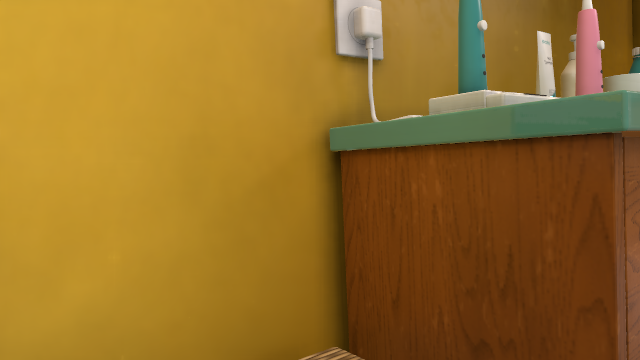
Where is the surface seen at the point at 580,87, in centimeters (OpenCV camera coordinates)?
(35.3, -12.5, 63.5)

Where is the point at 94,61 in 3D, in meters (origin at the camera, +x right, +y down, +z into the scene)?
(-0.215, -0.113, 0.447)

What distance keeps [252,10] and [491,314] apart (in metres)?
0.419

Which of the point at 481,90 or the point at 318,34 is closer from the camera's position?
the point at 481,90

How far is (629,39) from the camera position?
4.048ft

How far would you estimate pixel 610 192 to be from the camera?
35.4 cm

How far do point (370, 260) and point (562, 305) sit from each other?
0.229m

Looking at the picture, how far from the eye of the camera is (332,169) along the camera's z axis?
62.5 centimetres

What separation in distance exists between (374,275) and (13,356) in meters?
0.370

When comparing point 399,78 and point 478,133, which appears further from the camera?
point 399,78

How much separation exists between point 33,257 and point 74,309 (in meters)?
0.061

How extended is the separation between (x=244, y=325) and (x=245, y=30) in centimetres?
34.3

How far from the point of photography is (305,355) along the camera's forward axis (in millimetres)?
600

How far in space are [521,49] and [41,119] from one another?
2.726 ft

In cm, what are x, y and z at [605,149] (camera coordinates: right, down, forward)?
(21.6, -2.3, 35.5)

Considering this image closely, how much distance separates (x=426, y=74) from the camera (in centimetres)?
74.0

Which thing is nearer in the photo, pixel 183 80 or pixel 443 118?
pixel 443 118

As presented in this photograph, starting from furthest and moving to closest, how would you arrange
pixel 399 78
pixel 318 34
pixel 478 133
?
pixel 399 78
pixel 318 34
pixel 478 133

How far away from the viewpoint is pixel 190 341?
1.661ft

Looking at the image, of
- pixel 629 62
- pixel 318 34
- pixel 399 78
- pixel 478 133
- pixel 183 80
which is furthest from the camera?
pixel 629 62

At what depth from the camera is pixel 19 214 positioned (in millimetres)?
411

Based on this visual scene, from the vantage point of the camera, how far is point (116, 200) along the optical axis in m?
0.460

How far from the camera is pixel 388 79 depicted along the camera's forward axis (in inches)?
27.10
